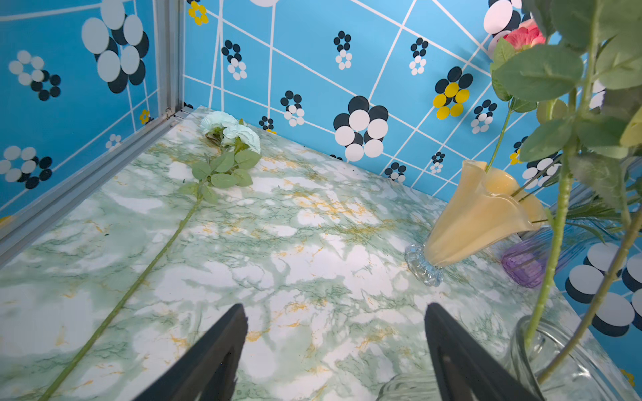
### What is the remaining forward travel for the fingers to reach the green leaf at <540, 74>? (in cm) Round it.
The green leaf at <540, 74> is 10 centimetres ahead.

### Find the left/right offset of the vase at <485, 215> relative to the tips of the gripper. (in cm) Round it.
24 centimetres to the right to line up with the vase at <485, 215>.

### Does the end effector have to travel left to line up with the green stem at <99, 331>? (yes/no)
yes

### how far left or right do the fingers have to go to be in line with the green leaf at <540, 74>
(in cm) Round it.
13 centimetres to the right to line up with the green leaf at <540, 74>.

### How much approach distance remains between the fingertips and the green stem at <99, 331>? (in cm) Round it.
The green stem at <99, 331> is 8 centimetres ahead.

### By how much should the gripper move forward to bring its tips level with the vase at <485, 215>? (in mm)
It's 231 millimetres.

